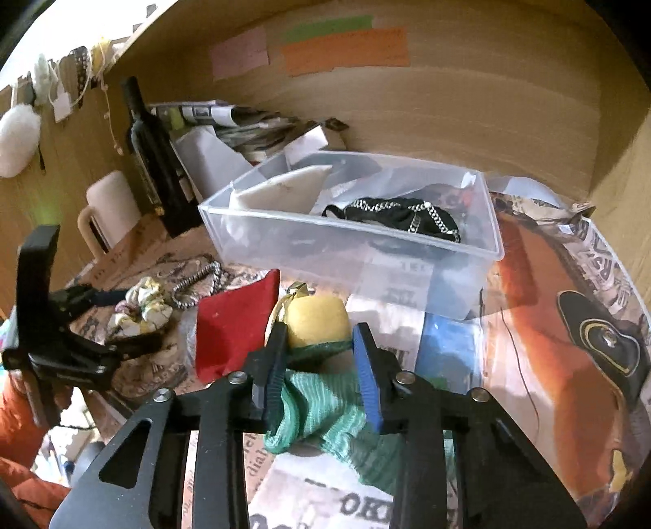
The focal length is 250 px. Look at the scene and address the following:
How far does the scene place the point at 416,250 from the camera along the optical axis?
15.4cm

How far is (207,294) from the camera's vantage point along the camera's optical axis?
0.243 metres

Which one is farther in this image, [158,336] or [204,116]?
[204,116]

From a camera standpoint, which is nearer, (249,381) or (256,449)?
(249,381)

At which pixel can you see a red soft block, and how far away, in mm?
(232,330), 149 mm

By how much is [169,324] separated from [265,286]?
0.135 metres

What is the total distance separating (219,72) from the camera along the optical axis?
371mm

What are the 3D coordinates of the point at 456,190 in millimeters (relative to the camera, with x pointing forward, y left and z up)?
(264, -168, 97)

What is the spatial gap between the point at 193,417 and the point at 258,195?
7.65 inches

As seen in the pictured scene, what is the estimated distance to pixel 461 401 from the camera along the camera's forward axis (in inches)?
2.55

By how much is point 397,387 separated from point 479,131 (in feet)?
1.224

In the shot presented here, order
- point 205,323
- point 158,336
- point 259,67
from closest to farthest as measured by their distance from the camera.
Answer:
point 205,323, point 158,336, point 259,67

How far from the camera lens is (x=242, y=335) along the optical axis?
0.143 m

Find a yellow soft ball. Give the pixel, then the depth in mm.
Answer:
(317, 322), 120 mm

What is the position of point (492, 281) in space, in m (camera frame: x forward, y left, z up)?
(0.201, -0.168, -0.012)

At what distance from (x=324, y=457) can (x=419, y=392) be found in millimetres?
87

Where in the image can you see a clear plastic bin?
[350, 240]

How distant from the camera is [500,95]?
215 mm

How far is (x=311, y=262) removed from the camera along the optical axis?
0.213 metres

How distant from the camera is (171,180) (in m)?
0.324

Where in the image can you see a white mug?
(110, 208)
